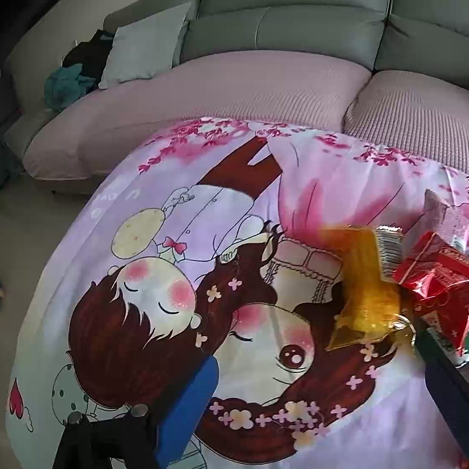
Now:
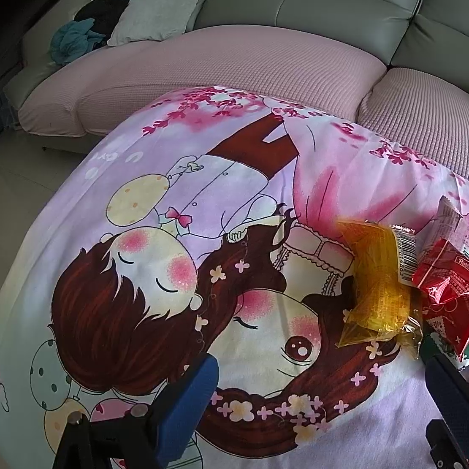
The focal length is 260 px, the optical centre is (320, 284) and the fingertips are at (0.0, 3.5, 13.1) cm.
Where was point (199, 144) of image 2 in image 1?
[190, 175]
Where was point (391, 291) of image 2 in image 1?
[374, 290]
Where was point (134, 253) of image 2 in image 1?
[137, 281]
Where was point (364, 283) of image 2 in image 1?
[349, 286]
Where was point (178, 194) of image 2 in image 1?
[173, 224]
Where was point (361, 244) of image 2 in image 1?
[344, 249]
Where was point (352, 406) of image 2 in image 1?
[350, 410]
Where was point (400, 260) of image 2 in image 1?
[382, 259]
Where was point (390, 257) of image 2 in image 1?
[371, 257]
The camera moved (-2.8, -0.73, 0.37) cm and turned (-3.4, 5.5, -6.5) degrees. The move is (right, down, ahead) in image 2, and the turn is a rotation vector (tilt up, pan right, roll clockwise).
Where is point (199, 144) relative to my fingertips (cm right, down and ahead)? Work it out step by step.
In image 1: (190, 175)
Lens distortion: noticeable, but triangulation still works here
Without the rotation = (190, 175) rotated by (3.4, -5.5, 6.5) degrees = (168, 133)
Shift in x = 168 - 199 = -31 px
Pixels from centre = 168 - 320 = -152 px
Depth = (focal length * move right - pixels from centre * move ahead) / shift = (260 * (-2.8) - (-152) * 0.37) / (-31) = (-728 - (-56.24)) / (-31) = -671.76 / (-31) = 21.7 cm
Right of the camera ≈ -12.3 cm
Down from the camera ≈ -14.3 cm
Offset = (right, down, depth) - fingertips = (-12.3, -14.3, 21.7) - (0.0, 3.5, 13.1) = (-12.3, -17.8, 8.6) cm
Is that point where the fingertips would close? no
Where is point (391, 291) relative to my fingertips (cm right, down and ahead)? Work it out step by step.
In image 1: (374, 290)
Lens distortion: small
Without the rotation = (374, 290) rotated by (3.4, -5.5, 6.5) degrees = (348, 279)
Shift in x = 348 - 391 = -43 px
Pixels from centre = 348 - 320 = 28 px
Depth = (focal length * move right - pixels from centre * move ahead) / shift = (260 * (-2.8) - 28 * 0.37) / (-43) = (-728 - 10.36) / (-43) = -738.36 / (-43) = 17.2 cm
Right of the camera ≈ 4.9 cm
Down from the camera ≈ 0.5 cm
Offset = (right, down, depth) - fingertips = (4.9, 0.5, 17.2) - (0.0, 3.5, 13.1) = (4.9, -3.0, 4.1) cm
Is that point where the fingertips would close? no
